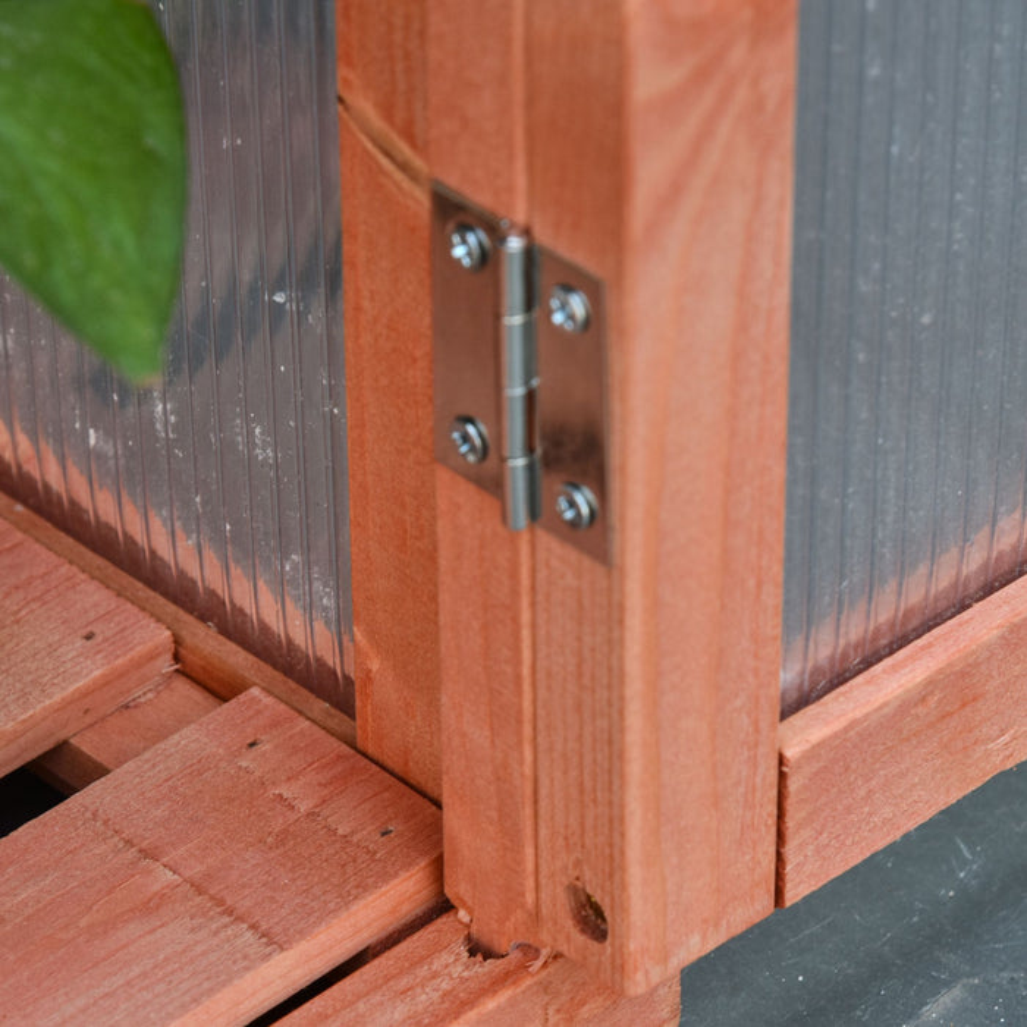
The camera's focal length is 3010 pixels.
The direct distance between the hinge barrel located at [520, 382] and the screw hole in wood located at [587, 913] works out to eight centimetres.
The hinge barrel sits thirty-seven centimetres from the camera.
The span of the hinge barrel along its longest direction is four centimetres.
